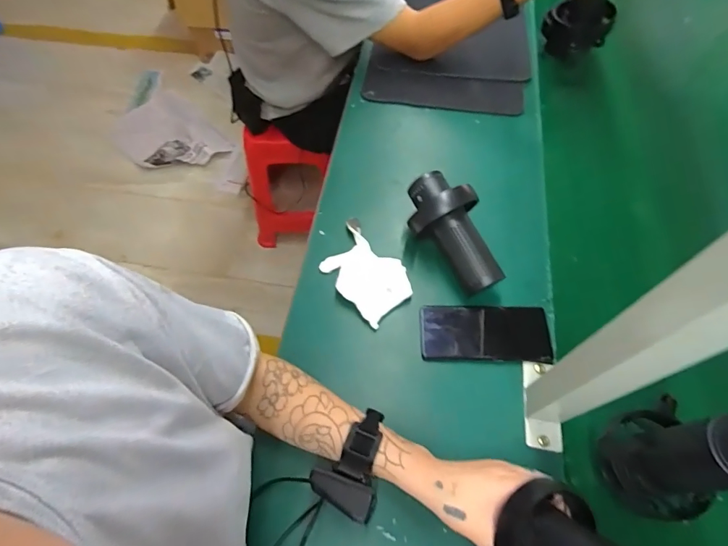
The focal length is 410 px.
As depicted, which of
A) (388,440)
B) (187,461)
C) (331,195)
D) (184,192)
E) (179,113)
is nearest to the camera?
(187,461)

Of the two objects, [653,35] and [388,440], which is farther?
[653,35]

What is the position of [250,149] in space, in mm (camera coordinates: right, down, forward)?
(-306, -331, 1111)

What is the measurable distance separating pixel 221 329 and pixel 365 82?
0.576 meters

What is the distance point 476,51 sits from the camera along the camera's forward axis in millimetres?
765

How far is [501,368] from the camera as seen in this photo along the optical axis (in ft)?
1.672

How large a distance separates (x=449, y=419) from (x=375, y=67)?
648 mm

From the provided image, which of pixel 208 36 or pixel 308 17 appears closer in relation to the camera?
pixel 308 17

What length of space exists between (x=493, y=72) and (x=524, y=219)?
12.67 inches

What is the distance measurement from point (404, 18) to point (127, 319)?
706 mm

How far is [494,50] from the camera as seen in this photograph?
2.488ft

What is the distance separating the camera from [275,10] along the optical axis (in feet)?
2.518

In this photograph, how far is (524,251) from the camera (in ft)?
1.983

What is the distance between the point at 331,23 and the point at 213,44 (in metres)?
1.321

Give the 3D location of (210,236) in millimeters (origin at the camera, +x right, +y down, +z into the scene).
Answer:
(-556, -132, 1496)

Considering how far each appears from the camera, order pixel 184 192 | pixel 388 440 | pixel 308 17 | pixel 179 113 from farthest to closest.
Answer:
pixel 179 113 > pixel 184 192 > pixel 308 17 > pixel 388 440

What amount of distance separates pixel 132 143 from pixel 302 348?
158.1 centimetres

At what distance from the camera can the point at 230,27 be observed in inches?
66.67

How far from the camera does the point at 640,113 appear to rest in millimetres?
1354

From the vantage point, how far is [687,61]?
1194 millimetres

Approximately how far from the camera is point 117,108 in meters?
1.791

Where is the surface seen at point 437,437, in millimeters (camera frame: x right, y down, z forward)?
(83, 185, 466)

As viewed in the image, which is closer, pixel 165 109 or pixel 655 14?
pixel 655 14
